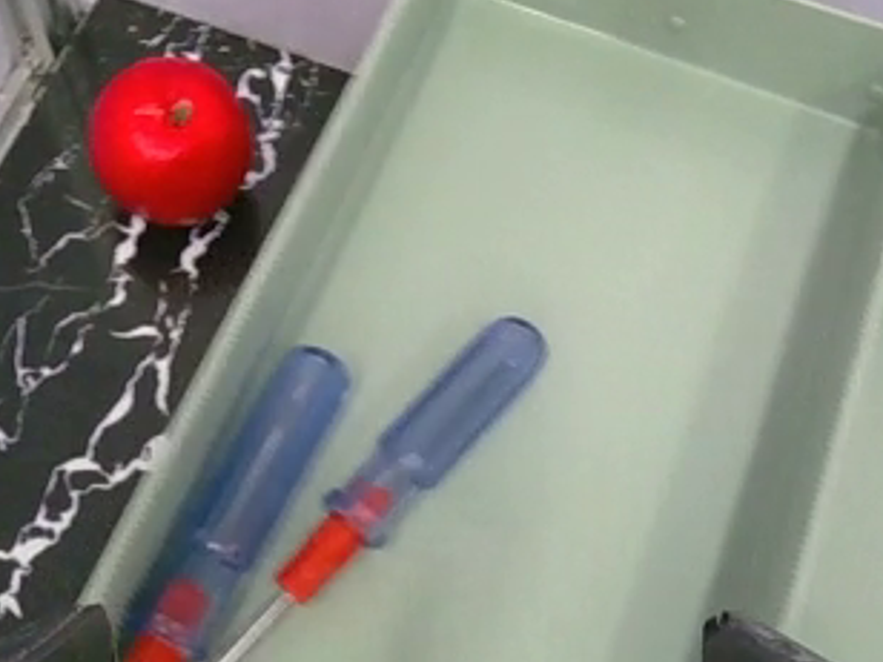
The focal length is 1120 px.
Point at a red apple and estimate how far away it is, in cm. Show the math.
Location: (173, 141)
Edges: (118, 72), (222, 210)
Apparent span = √((222 − 118)² + (210 − 72)²) = 173 px
Actual span ≈ 7.8 cm
Depth = focal length × actual span / apparent span = 1120 × 7.8 / 173 = 50.5 cm
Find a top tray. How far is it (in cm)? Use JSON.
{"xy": [640, 365], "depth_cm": 34.4}
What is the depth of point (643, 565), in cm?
32.3
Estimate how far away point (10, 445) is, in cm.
52.6
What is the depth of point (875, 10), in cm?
46.0
